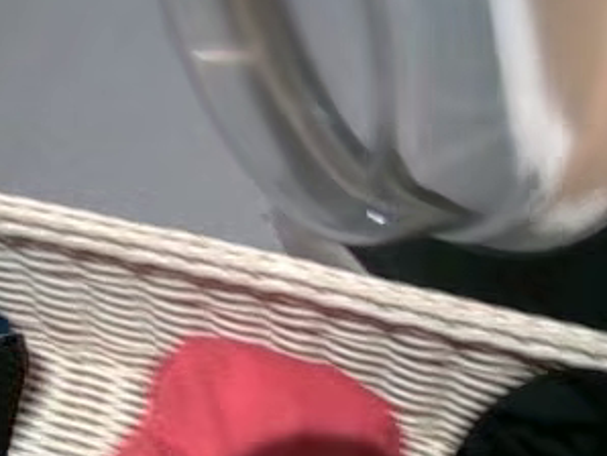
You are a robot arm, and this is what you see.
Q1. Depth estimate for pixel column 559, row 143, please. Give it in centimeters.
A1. About 29.7 cm

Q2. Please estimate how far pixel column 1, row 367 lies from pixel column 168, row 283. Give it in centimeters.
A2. About 19.7 cm

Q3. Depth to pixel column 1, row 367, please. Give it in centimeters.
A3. About 9.8 cm

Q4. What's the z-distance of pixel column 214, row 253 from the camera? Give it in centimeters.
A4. About 28.6 cm

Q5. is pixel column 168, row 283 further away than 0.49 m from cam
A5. No

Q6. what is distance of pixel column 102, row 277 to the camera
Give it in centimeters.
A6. About 29.7 cm

